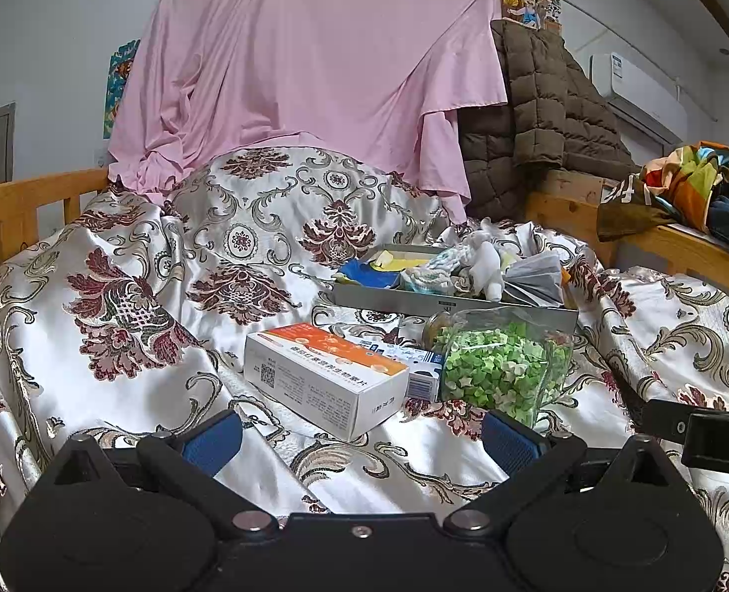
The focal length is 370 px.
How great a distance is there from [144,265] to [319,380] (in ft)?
0.855

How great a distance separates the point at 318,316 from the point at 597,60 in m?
1.812

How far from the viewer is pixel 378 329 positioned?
1.454 ft

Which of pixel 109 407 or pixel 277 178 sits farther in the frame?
pixel 277 178

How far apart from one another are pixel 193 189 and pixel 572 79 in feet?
3.594

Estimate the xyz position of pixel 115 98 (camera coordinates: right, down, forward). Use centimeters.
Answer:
(-85.2, -70.4, 93.8)

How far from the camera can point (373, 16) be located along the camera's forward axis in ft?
3.362

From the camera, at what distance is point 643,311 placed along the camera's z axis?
1.361 ft

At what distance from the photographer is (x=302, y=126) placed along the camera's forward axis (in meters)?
1.056

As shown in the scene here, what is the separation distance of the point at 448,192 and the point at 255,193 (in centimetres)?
48.4

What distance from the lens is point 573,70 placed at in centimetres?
88.8

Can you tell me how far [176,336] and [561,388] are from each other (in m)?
0.374

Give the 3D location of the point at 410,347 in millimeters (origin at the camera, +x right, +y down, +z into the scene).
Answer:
(52, 57, 413)

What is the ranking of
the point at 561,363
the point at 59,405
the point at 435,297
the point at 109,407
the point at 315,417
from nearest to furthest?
the point at 59,405 < the point at 109,407 < the point at 315,417 < the point at 561,363 < the point at 435,297

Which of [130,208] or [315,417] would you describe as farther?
[130,208]

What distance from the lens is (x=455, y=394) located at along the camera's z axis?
0.337 metres

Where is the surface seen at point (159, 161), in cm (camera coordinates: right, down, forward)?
(-56.6, -38.5, 87.6)

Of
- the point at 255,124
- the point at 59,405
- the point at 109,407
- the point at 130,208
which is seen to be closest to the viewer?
the point at 59,405

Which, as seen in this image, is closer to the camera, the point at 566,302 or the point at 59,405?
the point at 59,405

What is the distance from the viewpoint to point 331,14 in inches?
39.22

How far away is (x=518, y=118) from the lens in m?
0.825

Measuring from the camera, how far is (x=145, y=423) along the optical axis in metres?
0.206

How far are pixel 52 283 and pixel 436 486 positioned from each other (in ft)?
1.202
